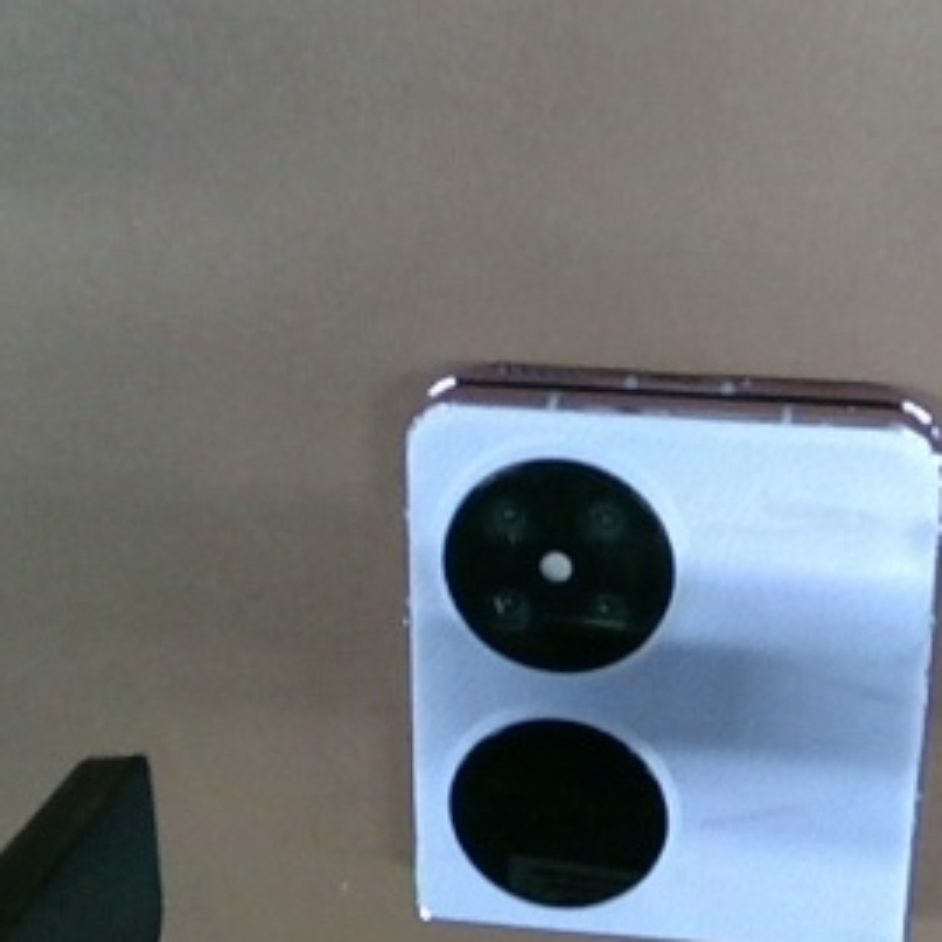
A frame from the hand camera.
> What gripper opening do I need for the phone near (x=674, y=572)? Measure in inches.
~2.8 in
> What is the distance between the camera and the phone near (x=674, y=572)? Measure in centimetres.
~18.2 cm
